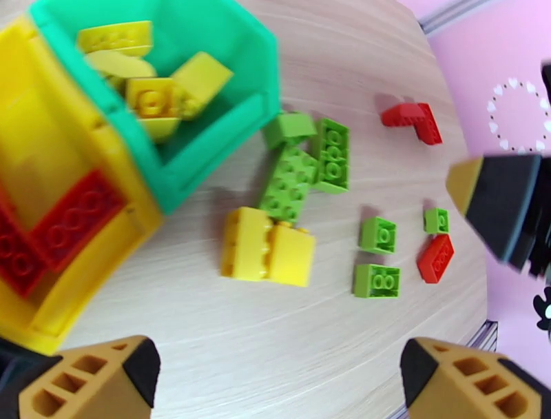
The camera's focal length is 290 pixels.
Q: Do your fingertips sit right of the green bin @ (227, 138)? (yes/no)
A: Yes.
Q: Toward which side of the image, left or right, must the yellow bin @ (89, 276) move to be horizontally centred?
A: right
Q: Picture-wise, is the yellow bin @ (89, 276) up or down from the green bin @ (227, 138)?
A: down
